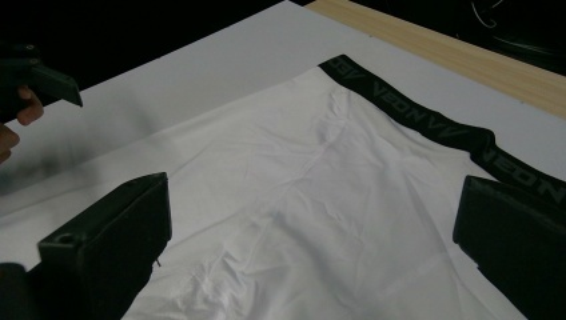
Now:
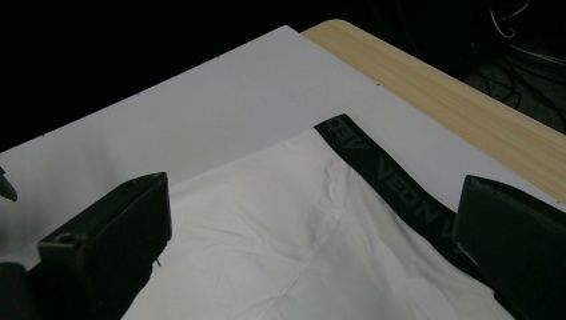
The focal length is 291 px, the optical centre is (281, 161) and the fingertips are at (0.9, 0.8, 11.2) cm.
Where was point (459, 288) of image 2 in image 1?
[442, 156]
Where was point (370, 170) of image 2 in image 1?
[367, 90]
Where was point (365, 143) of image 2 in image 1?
[361, 73]
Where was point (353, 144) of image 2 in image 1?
[351, 75]
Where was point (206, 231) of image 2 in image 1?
[231, 144]
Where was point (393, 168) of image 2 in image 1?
[386, 88]
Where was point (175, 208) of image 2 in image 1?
[202, 133]
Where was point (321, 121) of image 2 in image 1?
[324, 61]
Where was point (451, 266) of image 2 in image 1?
[437, 143]
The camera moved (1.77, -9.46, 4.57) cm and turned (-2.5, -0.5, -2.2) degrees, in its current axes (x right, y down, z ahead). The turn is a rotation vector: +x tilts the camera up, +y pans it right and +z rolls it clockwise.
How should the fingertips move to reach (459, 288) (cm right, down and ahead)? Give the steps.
Match in image 1: (442, 156)
Lens distortion: small
Without the rotation = (442, 156) rotated by (2.5, 0.5, 2.2) degrees = (446, 150)
Parallax in y = 150 - 288 = -138 px
Pixels from centre = 150 - 161 = -11 px
Depth = (focal length * move down - pixels from centre * move ahead) / parallax = (291 * (-9.46) - (-11) * 4.57) / (-138) = (-2752.86 - (-50.27)) / (-138) = -2702.59 / (-138) = 19.6 cm
Right of the camera ≈ 12.1 cm
Down from the camera ≈ 8.7 cm
Offset = (right, down, depth) - fingertips = (12.1, 8.7, 19.6) - (0.9, 0.8, 11.2) = (11.2, 7.9, 8.4) cm
Between the fingers? no
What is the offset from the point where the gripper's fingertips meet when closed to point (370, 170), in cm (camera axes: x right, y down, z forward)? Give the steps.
Match in image 1: (367, 90)
Lens distortion: small
Without the rotation = (367, 90) rotated by (2.5, 0.5, 2.2) degrees = (374, 80)
Parallax in y = 80 - 170 = -90 px
Pixels from centre = 80 - 161 = -81 px
Depth = (focal length * move down - pixels from centre * move ahead) / parallax = (291 * (-9.46) - (-81) * 4.57) / (-90) = (-2752.86 - (-370.17)) / (-90) = -2382.69 / (-90) = 26.5 cm
Right of the camera = (x - centre x) * depth / focal length = (370 - 281) * 26.5 / 291 = 8.1 cm
Down from the camera = (y - centre y) * depth / focal length = (170 - 161) * 26.5 / 291 = 0.8 cm
Offset = (right, down, depth) - fingertips = (8.1, 0.8, 26.5) - (0.9, 0.8, 11.2) = (7.2, 0.0, 15.3) cm
Between the fingers? no
